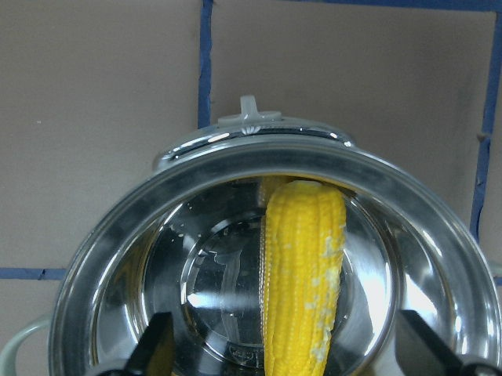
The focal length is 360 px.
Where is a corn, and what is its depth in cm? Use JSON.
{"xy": [306, 211], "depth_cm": 21.9}
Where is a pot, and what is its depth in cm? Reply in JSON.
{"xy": [175, 248], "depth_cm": 26.7}
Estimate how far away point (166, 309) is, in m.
0.273
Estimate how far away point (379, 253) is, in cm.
26.7
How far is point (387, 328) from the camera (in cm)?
28.1
